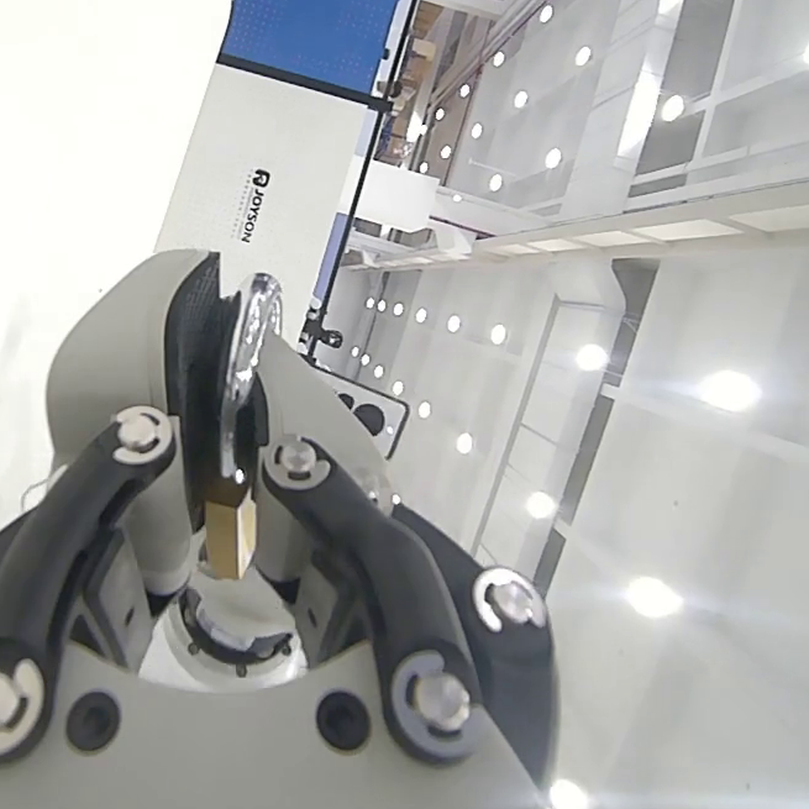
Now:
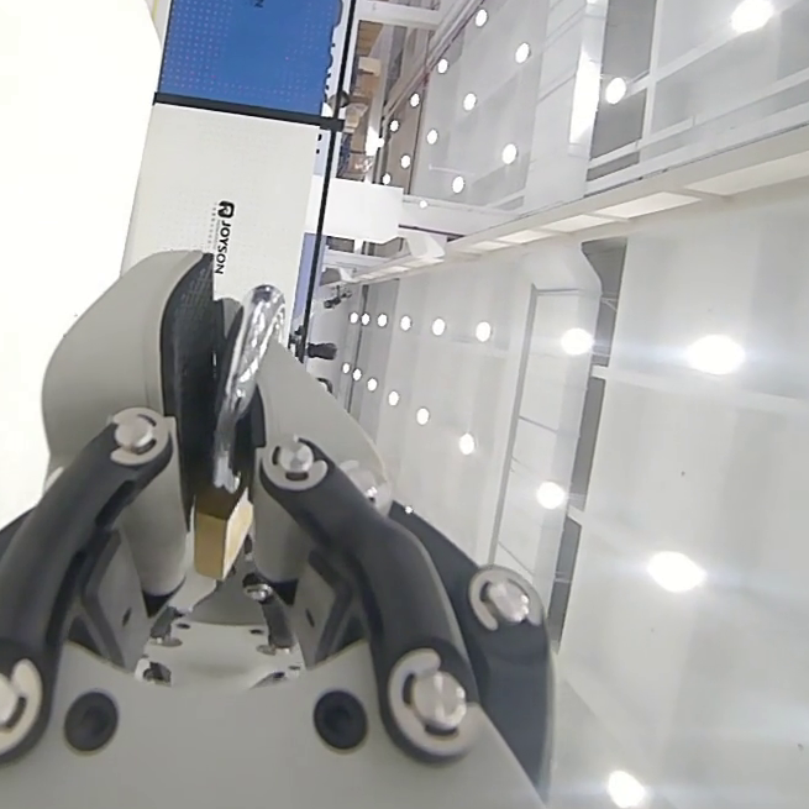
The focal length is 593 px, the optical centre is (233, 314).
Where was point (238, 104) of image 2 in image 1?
[287, 71]
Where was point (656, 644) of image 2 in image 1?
[622, 664]
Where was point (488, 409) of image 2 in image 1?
[491, 412]
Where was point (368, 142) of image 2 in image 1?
[410, 128]
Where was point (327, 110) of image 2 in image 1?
[377, 90]
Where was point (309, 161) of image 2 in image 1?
[351, 139]
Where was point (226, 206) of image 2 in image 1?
[262, 175]
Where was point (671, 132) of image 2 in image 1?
[722, 159]
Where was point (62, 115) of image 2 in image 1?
[133, 65]
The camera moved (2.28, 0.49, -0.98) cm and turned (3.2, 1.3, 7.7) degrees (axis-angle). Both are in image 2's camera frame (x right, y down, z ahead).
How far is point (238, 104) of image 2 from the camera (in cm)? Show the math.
In image 1: (287, 71)
Lens distortion: small
Corrected for the turn = (287, 71) rotated by (-3.2, -1.3, -7.7) degrees = (242, 105)
Shift in x = 242 - 238 = 4 px, too small to triangulate
Depth by eye ≈ 302.3 cm
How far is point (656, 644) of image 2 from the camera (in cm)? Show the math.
In image 1: (622, 664)
Lens distortion: too large to triangulate
Depth by eye ≈ 411.5 cm
